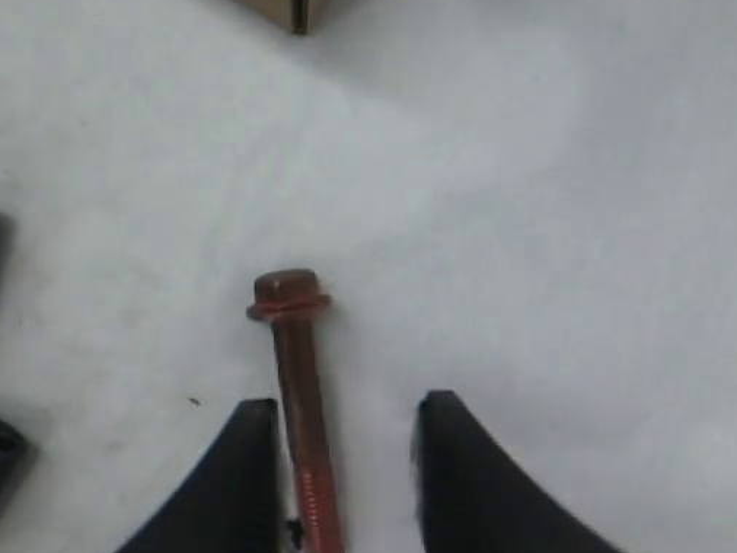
From where this photo was taken, how far away is pixel (712,60)? Round it. Tell me briefly.
Close to 0.17 m.
Relative to the camera, is pixel (576,498) nearer than pixel (200,523)? True or false?
false
Pixel (590,542) vs pixel (388,258): is the first one farther from the camera? True or false?
false
